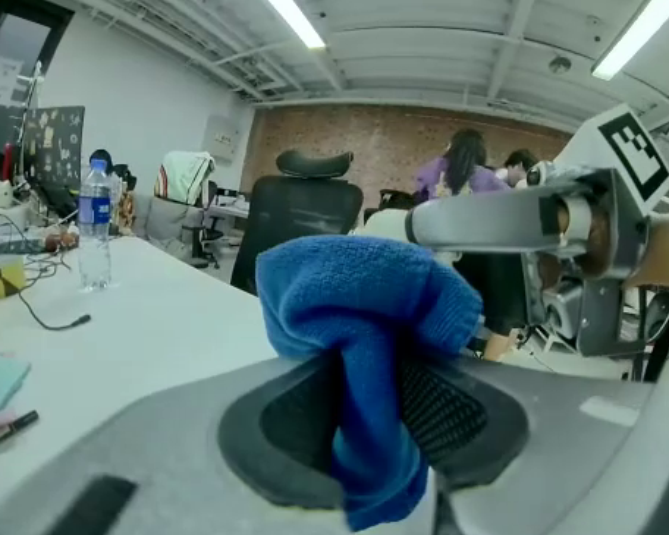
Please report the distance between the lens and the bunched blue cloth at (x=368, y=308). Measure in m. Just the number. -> 0.08
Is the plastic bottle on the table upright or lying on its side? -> The bottle is upright.
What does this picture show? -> A gripper holds a blue cloth beside a white table in an office, with a black chair, a brick wall and people in the background.
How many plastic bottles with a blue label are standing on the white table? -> There is one bottle with a blue label on the table.
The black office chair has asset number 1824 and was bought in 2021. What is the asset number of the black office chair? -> The asset number of the black office chair is 1824.
